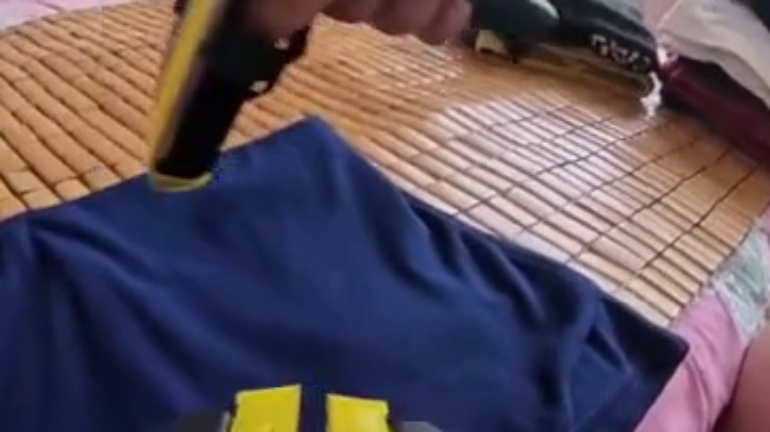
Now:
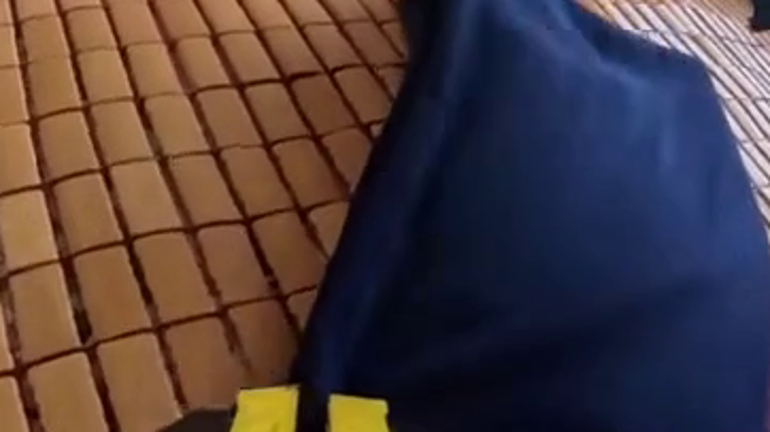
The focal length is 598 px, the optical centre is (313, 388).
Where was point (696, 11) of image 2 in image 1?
[461, 111]
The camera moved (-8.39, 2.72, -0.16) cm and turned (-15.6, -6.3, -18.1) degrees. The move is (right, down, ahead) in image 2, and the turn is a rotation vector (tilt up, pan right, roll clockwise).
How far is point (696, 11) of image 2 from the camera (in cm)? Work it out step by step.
Same point in image 1: (461, 111)
Lens distortion: too large to triangulate
Estimated depth ≈ 53.2 cm
